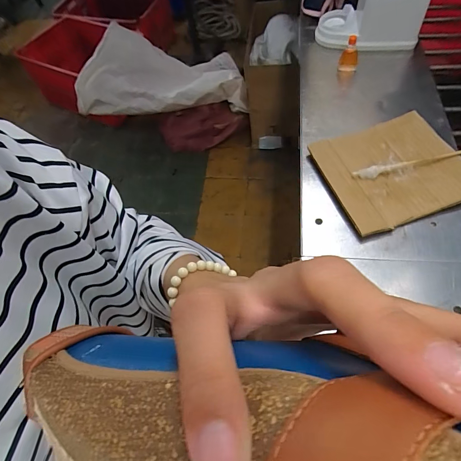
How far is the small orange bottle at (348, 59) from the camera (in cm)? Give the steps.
Opposite edges: (355, 35), (342, 77)
Real size ≈ 8.3 cm
Apparent size = √((355 − 342)² + (77 − 35)²) = 44 px
Focal length ≈ 330 px
Depth = focal length × real size ÷ apparent size = 330 × 8.3 ÷ 44 = 62.3 cm
